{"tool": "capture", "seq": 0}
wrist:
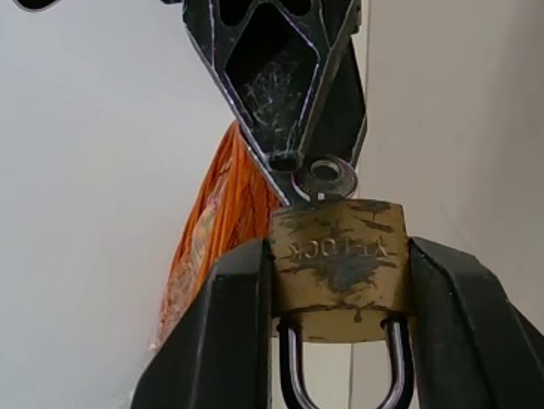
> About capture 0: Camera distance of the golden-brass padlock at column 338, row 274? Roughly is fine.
Depth: 9 cm.
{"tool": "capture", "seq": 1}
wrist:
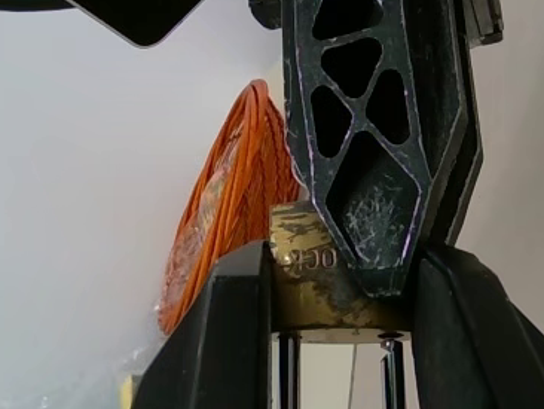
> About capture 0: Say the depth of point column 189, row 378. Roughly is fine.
Depth: 7 cm.
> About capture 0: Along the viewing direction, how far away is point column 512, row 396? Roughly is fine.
I'd estimate 6 cm.
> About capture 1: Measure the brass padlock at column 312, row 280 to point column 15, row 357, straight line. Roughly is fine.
Looks like 60 cm.
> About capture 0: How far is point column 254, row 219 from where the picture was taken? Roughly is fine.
50 cm.
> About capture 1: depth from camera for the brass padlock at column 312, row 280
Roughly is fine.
9 cm.
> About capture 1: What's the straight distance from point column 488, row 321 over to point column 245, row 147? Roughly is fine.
Estimated: 45 cm.
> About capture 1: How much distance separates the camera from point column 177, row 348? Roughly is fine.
Close to 7 cm.
